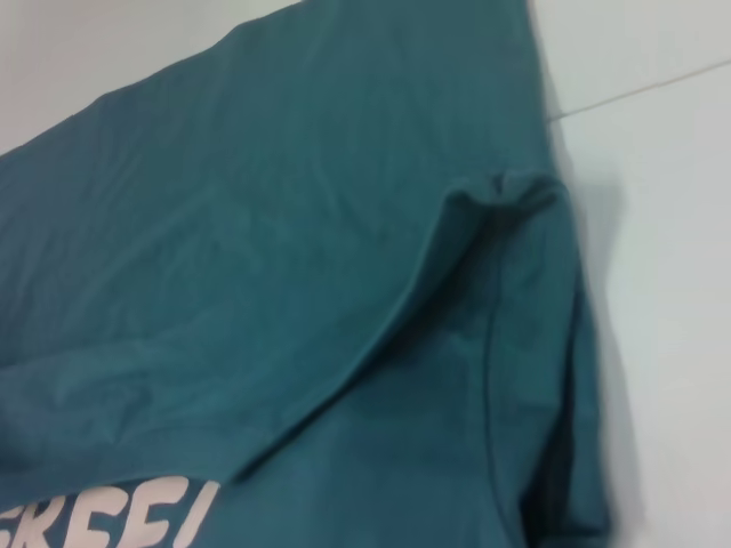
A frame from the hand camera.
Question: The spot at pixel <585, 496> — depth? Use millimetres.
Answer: 245

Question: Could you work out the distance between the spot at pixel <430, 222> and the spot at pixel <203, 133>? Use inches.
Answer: 9

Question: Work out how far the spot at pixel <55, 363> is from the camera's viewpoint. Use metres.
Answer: 0.44

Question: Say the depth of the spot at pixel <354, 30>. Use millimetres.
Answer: 475

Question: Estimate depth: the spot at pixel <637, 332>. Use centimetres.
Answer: 27

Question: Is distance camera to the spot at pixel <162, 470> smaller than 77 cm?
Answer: yes

